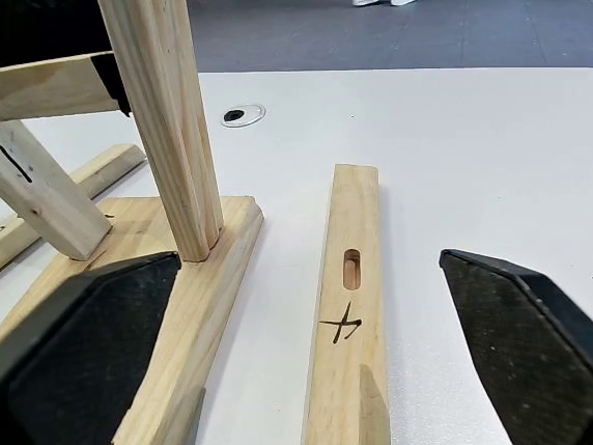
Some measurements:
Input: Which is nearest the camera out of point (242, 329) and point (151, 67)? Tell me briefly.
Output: Looking at point (242, 329) and point (151, 67), what sits nearer the lens is point (151, 67).
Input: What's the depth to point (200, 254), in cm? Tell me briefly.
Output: The distance from the camera to point (200, 254) is 20.5 cm.
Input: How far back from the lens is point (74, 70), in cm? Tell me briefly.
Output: The camera is separated from point (74, 70) by 15.5 cm.
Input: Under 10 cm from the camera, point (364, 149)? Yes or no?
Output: No
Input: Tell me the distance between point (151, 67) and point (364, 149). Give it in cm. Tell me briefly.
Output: The vector from point (151, 67) to point (364, 149) has a length of 21.8 cm.
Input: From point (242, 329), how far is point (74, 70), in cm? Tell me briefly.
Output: A string stretched from point (242, 329) to point (74, 70) would measure 16.1 cm.
